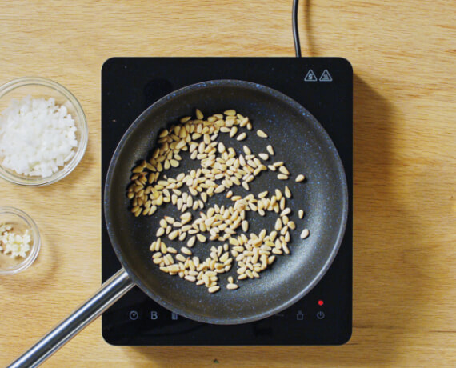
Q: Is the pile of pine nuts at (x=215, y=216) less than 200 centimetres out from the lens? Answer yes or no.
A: Yes
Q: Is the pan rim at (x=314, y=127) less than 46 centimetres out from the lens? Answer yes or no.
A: No
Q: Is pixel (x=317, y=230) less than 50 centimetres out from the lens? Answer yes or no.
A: No
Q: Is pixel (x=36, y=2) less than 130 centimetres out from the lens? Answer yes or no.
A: Yes
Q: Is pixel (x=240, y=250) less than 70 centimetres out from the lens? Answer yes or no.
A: No
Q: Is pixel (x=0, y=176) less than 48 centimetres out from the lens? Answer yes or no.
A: No
